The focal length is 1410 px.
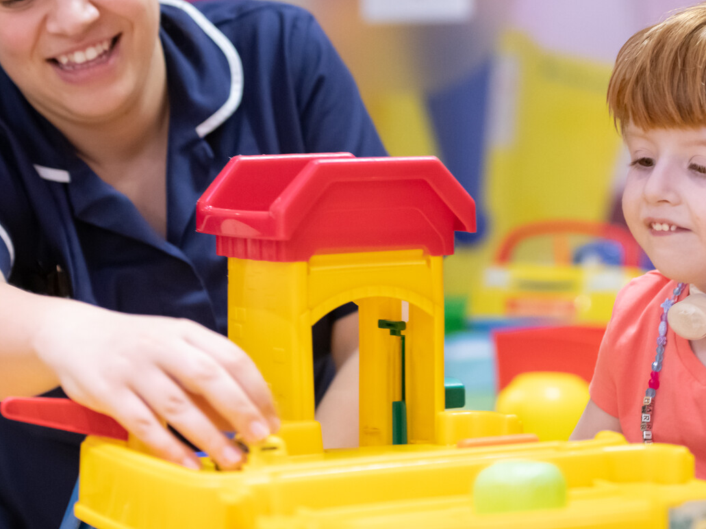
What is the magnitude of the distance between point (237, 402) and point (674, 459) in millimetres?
216

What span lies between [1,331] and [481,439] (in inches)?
11.9

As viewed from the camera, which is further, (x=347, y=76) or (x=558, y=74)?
(x=558, y=74)

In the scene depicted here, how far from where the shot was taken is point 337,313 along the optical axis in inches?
48.5

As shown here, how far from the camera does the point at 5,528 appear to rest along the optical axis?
131cm

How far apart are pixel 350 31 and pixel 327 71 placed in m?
2.08

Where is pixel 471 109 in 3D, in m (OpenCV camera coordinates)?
(0.29, -0.38, 3.46)

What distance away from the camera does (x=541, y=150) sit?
364 cm

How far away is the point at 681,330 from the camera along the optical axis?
3.09ft

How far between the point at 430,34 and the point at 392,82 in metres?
0.16

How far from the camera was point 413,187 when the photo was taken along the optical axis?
797 millimetres

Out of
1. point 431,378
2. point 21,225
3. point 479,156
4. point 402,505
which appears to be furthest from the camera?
point 479,156

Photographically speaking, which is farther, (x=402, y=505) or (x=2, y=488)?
(x=2, y=488)

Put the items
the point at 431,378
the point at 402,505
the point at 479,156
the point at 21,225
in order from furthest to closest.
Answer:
1. the point at 479,156
2. the point at 21,225
3. the point at 431,378
4. the point at 402,505

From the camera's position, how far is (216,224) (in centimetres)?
81

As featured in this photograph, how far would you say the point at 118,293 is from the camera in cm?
125

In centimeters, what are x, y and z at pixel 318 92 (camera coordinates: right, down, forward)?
(-3, -16, 132)

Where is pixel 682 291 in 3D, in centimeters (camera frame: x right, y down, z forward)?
(24, 2, 101)

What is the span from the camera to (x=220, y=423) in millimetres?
728

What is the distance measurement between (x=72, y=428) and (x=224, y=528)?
0.18 metres

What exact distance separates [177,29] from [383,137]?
6.82ft

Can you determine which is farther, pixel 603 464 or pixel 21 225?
pixel 21 225

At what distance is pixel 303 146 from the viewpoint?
132 centimetres
